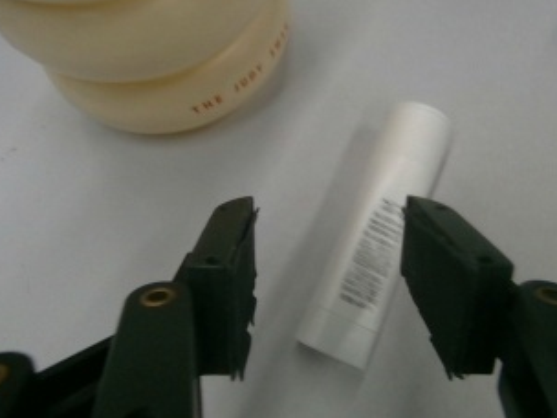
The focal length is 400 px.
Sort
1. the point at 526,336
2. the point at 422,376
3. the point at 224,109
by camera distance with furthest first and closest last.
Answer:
1. the point at 224,109
2. the point at 422,376
3. the point at 526,336

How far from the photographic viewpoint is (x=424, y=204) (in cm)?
9.4

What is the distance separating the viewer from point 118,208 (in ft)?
0.522

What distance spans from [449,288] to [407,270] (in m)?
0.021

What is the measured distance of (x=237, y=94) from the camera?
0.490ft

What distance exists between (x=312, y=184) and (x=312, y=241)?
23mm

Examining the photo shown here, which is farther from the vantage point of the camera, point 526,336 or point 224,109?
point 224,109

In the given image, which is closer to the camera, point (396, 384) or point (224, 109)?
point (396, 384)

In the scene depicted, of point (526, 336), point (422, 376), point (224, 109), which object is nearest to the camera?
point (526, 336)

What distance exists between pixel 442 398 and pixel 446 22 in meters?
0.154

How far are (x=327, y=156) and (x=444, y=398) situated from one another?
0.094 meters

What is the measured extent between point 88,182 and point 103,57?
0.210 feet

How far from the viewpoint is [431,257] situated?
0.277ft

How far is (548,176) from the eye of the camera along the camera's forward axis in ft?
0.481

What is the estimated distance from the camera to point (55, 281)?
5.96 inches

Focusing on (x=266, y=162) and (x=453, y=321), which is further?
(x=266, y=162)

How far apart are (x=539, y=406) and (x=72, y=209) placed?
162 millimetres

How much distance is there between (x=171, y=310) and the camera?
0.066 meters

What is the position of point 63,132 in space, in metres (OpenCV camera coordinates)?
(-0.093, -0.033, 0.174)

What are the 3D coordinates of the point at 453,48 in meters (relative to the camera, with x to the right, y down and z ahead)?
(0.076, -0.070, 0.170)

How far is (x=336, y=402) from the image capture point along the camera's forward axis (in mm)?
129

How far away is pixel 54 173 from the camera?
167 millimetres

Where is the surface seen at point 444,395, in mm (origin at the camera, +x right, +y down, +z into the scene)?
(53, 60, 126)
